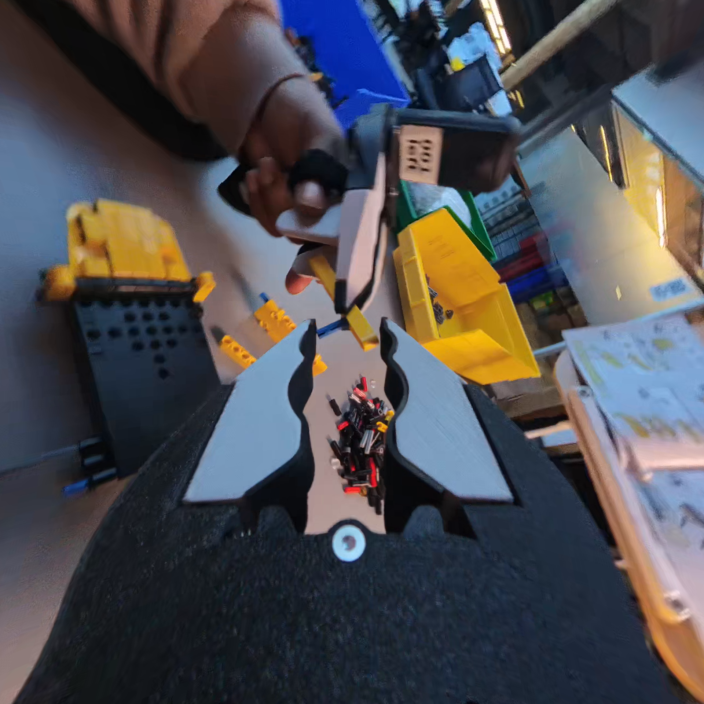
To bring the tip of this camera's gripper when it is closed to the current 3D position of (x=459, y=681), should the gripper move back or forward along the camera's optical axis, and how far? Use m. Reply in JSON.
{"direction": "back", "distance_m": 0.115}

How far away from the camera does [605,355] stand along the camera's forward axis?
363mm

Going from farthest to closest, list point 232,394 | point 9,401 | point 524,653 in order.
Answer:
1. point 9,401
2. point 232,394
3. point 524,653

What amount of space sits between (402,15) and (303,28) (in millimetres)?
2081

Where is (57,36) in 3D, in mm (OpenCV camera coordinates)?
(-193, -206, 193)

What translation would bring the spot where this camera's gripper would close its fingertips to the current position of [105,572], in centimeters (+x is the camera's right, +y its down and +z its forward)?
(-4.3, 5.3, -10.2)

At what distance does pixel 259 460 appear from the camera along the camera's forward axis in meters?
0.070

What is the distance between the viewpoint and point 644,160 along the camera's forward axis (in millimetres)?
3950

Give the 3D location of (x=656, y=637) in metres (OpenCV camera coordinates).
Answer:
(0.264, 0.248, 0.257)

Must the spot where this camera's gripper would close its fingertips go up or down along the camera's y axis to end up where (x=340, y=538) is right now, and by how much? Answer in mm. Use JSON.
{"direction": "down", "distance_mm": 48}

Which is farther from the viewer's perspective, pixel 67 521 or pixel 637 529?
pixel 637 529

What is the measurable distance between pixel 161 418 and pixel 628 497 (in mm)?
397

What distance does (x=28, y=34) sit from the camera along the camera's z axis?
0.186 metres

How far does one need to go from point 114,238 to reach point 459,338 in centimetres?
34.2

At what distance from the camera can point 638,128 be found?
4.099 metres

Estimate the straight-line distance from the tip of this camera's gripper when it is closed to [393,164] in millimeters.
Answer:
133

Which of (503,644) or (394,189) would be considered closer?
(503,644)

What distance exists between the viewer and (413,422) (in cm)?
8.1

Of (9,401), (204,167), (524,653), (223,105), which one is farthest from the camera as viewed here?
(204,167)

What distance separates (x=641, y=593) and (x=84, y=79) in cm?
61.1

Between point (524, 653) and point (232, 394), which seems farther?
point (232, 394)

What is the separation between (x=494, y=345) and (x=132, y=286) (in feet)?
1.288

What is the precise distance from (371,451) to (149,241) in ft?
0.760

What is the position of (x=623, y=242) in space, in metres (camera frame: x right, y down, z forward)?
(3.367, -1.355, 3.657)

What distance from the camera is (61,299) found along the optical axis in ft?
0.459

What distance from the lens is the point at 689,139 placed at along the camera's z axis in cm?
353.2

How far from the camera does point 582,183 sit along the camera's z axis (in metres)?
4.357
